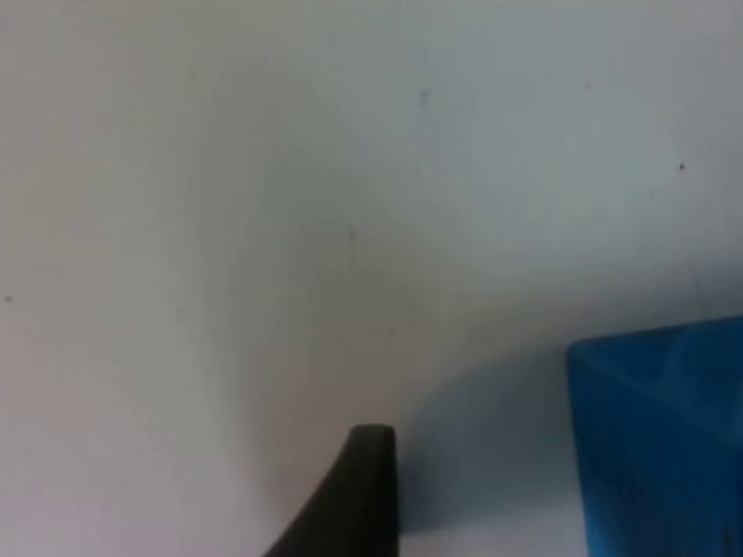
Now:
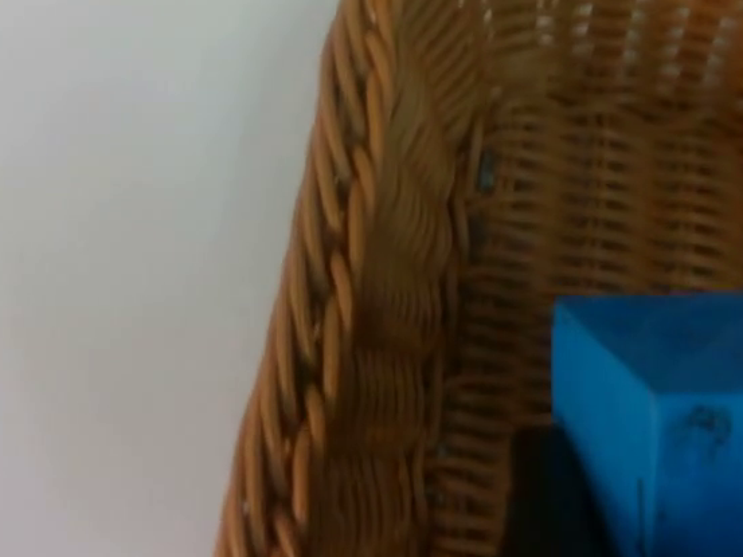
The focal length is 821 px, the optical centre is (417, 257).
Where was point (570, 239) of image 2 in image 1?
out of view
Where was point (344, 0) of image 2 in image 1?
out of view
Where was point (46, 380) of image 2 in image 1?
out of view
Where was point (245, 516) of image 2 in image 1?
out of view
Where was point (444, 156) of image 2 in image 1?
out of view
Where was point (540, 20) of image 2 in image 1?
out of view
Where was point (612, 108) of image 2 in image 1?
out of view
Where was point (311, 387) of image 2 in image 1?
out of view
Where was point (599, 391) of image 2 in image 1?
on the gripper
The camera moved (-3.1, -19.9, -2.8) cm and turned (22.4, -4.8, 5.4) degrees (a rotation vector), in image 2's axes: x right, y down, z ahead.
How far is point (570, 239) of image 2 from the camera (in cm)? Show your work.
In image 1: out of view, so can't triangulate
Depth by eye ~ 20.8 cm
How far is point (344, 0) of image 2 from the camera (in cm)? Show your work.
In image 1: out of view, so can't triangulate
Depth by eye ~ 16.6 cm
